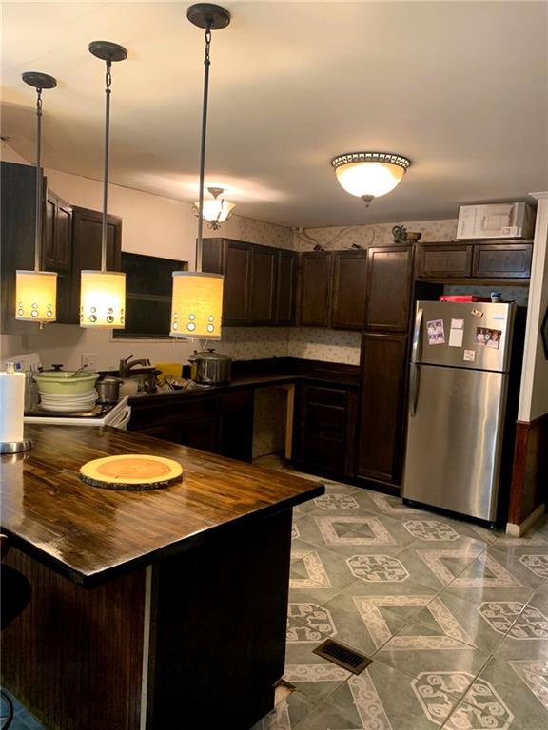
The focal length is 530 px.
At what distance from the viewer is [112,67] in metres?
2.08

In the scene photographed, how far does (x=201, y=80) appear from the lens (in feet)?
7.02

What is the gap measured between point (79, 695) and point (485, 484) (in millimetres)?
3165

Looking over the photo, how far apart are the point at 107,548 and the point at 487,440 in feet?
10.8

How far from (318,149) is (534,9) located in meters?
1.46

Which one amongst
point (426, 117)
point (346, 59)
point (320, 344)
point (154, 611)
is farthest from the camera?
point (320, 344)

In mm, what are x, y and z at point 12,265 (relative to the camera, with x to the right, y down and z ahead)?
(-1284, -489, 2611)

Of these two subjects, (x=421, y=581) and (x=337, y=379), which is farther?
(x=337, y=379)

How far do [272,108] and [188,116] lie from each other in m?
0.44

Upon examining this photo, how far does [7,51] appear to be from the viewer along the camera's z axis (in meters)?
2.01

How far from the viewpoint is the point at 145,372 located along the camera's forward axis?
4.16 m

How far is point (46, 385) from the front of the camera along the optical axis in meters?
2.87

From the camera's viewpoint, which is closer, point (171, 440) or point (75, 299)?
point (75, 299)

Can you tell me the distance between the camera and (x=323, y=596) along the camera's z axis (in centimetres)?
297

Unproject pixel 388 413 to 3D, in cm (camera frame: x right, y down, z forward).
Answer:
(101, 43, 470)

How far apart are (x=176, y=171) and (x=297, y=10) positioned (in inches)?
82.7

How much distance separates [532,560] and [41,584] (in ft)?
10.2

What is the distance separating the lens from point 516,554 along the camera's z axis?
3639 mm

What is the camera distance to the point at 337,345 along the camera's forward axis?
5633 millimetres

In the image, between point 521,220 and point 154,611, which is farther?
point 521,220

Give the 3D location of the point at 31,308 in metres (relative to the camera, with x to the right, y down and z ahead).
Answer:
(-1.00, -0.23, 2.20)

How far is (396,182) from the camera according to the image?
3006 millimetres

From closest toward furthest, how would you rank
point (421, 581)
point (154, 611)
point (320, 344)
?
point (154, 611) < point (421, 581) < point (320, 344)
